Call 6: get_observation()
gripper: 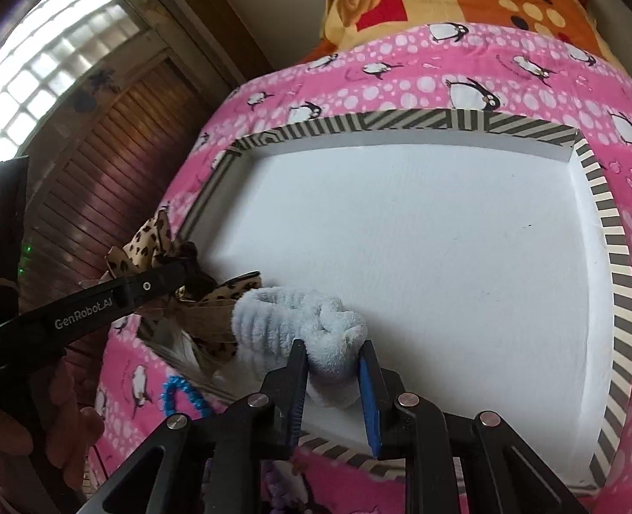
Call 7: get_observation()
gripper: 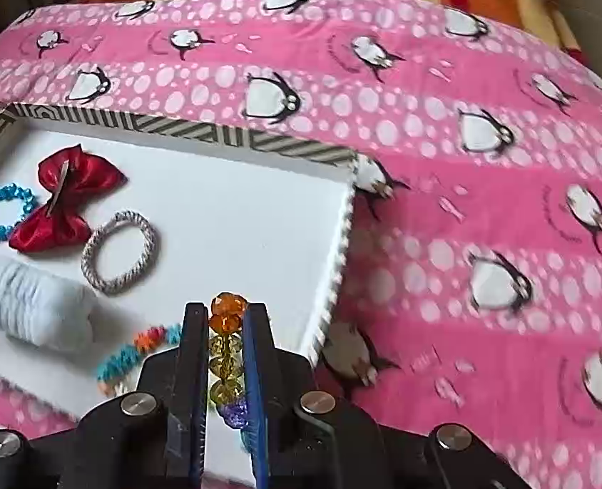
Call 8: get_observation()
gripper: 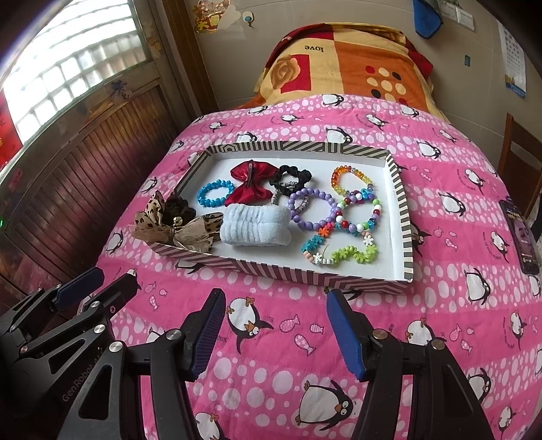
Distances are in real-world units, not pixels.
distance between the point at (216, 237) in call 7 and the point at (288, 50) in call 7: 8 in
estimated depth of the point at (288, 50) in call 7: 14 in
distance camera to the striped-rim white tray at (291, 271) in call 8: 7 in
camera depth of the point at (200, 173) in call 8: 13 in
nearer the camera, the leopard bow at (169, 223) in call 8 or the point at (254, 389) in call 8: the point at (254, 389) in call 8
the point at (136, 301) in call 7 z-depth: 10 in
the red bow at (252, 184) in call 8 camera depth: 11 in
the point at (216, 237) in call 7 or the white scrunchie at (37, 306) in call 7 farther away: the point at (216, 237) in call 7
